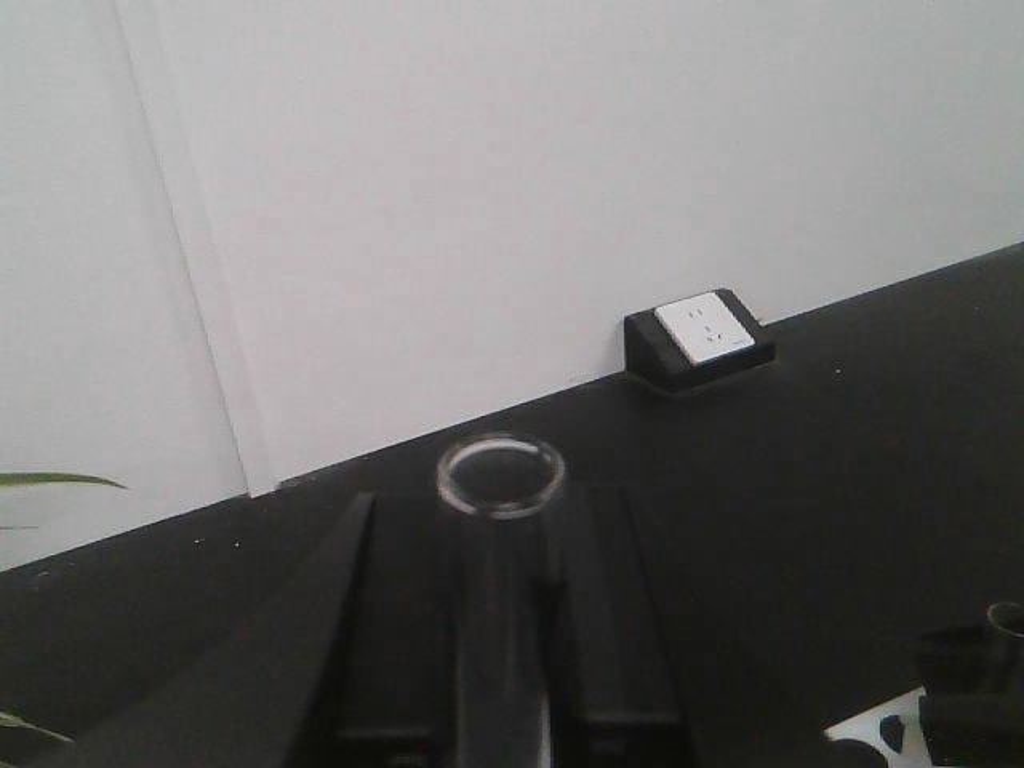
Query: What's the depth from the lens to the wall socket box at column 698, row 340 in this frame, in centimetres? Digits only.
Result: 90.2
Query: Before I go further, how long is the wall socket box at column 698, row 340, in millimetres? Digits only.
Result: 159
